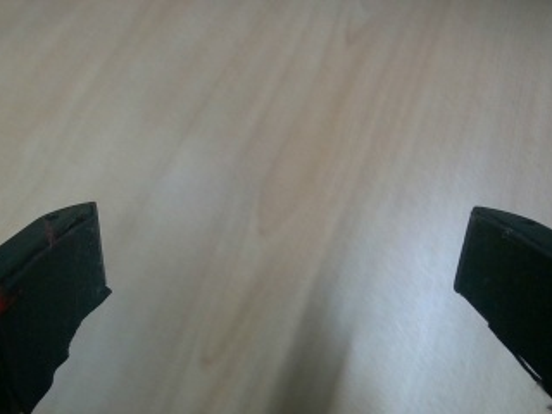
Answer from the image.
1. Find the distance between the spot at pixel (x=545, y=38) and the camera. [cm] Reply in plain English.
The depth of the spot at pixel (x=545, y=38) is 22.6 cm.
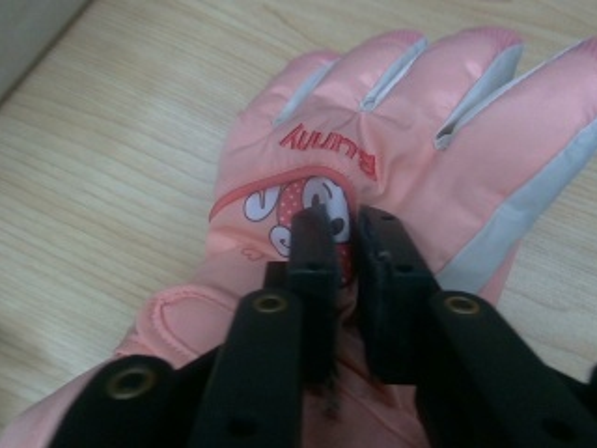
2. Find the distance between the spot at pixel (x=36, y=163) and the camera. [cm] Reply in plain English.
The depth of the spot at pixel (x=36, y=163) is 19.4 cm.
